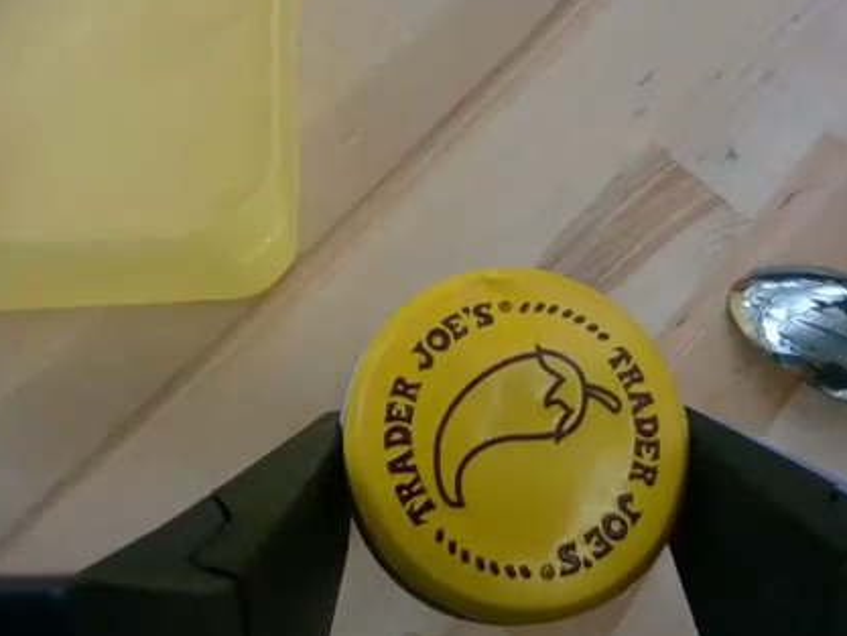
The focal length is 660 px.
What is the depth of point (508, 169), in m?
0.219
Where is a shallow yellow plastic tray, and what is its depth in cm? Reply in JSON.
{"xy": [41, 122], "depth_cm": 21.8}
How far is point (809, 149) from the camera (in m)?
0.225
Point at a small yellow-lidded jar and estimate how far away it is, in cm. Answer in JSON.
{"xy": [516, 415], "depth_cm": 8.6}
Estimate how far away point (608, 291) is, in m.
0.210
